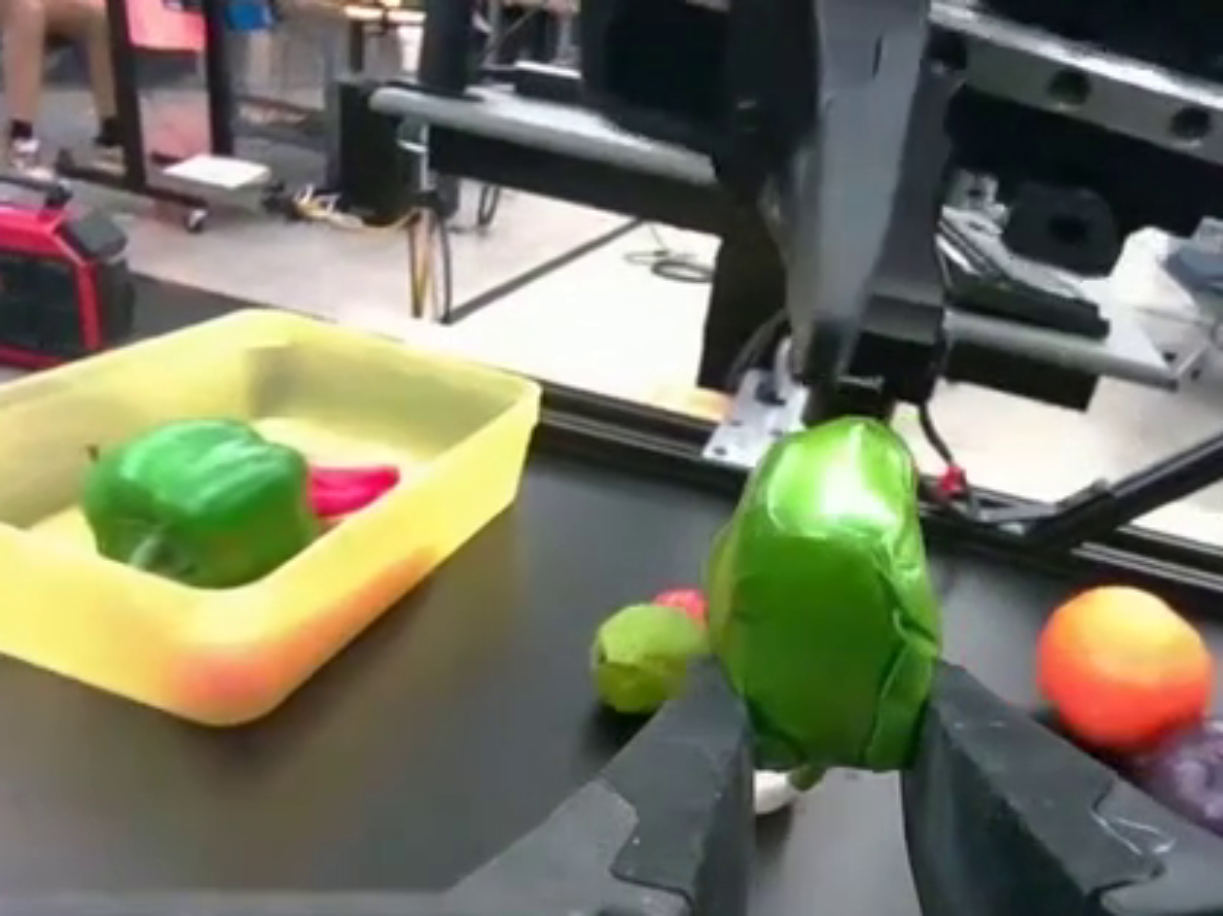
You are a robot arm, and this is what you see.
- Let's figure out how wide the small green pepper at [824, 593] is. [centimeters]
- My estimate is 2.2 centimeters.
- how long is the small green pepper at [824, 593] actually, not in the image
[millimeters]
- Somewhere around 33 millimeters.
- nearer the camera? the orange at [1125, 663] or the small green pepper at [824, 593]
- That would be the small green pepper.
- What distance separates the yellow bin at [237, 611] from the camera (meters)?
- Approximately 0.322 meters.
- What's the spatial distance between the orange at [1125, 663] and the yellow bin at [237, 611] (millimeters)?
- Straight line: 349 millimeters.
